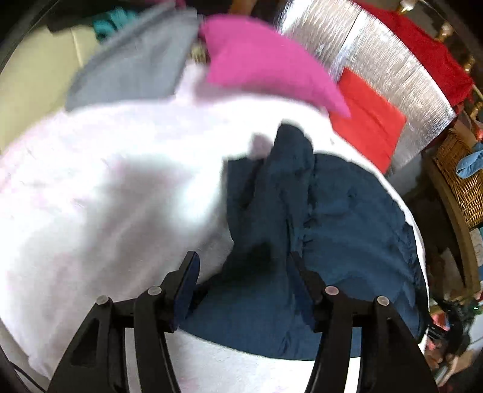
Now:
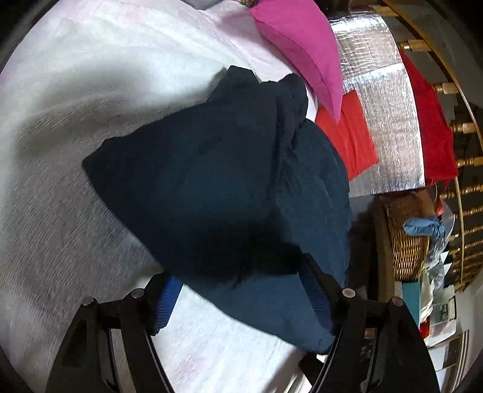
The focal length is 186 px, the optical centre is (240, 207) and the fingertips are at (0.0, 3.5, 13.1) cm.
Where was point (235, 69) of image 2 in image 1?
[234, 165]
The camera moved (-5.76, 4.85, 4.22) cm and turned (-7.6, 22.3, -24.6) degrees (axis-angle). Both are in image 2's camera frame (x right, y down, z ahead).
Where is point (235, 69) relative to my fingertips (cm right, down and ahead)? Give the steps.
In image 1: (234, 165)
Lens distortion: noticeable, but triangulation still works here
Corrected for the turn = (234, 165) rotated by (7.6, -22.3, 24.6) degrees = (184, 119)
Disparity in x = 184 − 235 = -51 px
Pixels from centre = 184 − 240 = -56 px
Depth = (focal length × move right − pixels from centre × move ahead) / disparity = (186 × (-5.76) − (-56) × 4.22) / (-51) = (-1071.36 − (-236.32)) / (-51) = -835.04 / (-51) = 16.4 cm
Right of the camera ≈ -0.6 cm
Down from the camera ≈ -15.1 cm
From the fingertips = (right, down, depth) − fingertips = (-0.6, -15.1, 16.4) − (0.0, 3.5, 13.1) = (-0.6, -18.6, 3.3) cm
Is that point where the fingertips would close? no
